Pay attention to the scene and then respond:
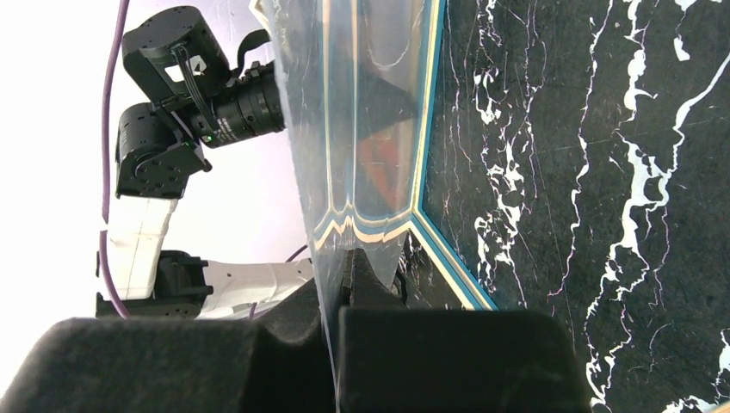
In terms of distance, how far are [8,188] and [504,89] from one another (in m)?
0.880

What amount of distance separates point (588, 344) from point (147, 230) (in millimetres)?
418

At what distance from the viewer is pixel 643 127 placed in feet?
0.616

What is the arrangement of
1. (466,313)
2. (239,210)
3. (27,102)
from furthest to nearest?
(239,210) > (27,102) > (466,313)

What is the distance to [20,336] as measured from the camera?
80.6 centimetres

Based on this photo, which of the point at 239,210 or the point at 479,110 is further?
the point at 239,210

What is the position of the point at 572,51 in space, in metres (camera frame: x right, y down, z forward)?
(0.118, -0.091, 0.212)

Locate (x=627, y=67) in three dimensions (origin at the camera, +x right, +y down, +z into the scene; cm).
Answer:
(13.2, -7.2, 18.6)

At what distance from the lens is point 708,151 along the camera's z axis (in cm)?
16.5

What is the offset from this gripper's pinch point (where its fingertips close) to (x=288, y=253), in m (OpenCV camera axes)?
(-0.199, 0.098, 0.855)

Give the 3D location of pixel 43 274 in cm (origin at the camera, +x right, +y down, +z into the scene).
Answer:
(-68.0, 13.4, 77.8)

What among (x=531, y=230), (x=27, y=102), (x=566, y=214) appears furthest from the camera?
(x=27, y=102)

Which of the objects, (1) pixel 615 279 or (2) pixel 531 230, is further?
(2) pixel 531 230

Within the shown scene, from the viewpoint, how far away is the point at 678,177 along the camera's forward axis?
0.179m

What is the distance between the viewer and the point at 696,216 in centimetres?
17.7

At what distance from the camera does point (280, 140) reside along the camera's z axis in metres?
0.851

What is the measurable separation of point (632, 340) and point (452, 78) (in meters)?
0.239

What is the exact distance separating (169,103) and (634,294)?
14.53 inches

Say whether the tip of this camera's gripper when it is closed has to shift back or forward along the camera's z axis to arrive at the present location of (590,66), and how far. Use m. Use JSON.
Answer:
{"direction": "forward", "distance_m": 0.055}

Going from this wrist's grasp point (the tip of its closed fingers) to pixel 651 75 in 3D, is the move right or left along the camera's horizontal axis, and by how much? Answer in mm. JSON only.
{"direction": "right", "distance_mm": 145}

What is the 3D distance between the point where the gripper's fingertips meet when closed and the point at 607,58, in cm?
17.3

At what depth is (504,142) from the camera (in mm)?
290

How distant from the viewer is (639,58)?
0.589ft

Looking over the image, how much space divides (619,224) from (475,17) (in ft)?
0.579

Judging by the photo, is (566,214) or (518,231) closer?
(566,214)

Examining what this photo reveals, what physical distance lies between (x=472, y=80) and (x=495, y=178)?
0.272 ft

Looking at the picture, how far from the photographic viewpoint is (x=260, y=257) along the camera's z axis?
977 millimetres
